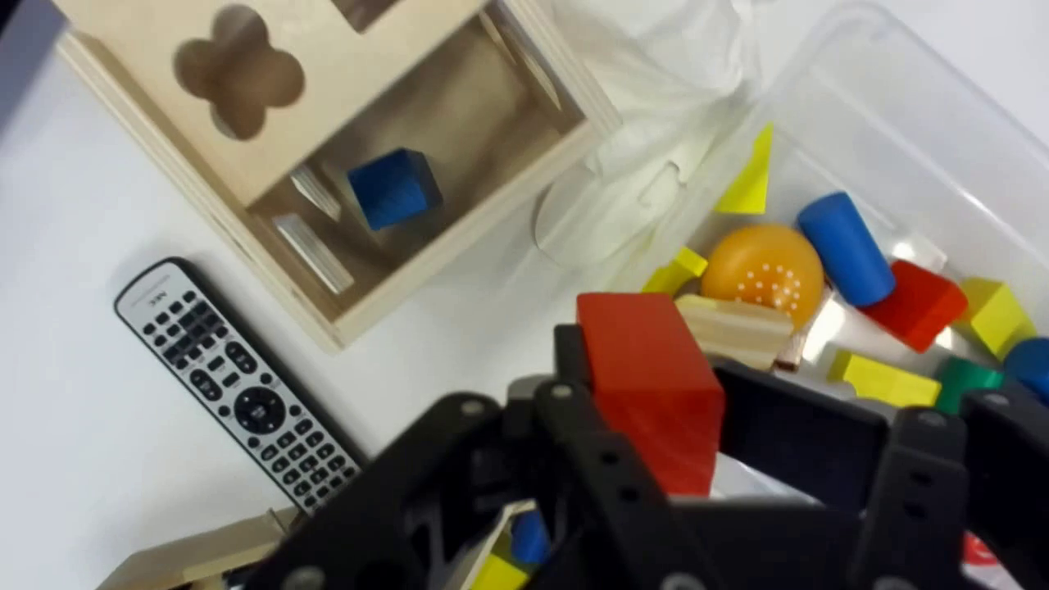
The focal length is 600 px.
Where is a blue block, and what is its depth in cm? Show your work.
Location: (389, 192)
Edge pixels: (381, 157), (409, 219)
Size in pixels = sqrt((409 - 381)^2 + (219 - 157)^2) = 68 px
Physical size ≈ 3.1 cm
Distance from the camera = focal length * physical size / size in pixels = 600 * 3.1 / 68 = 27.4 cm
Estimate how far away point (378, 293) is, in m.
0.221
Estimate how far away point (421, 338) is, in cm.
36.9
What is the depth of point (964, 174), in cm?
33.5
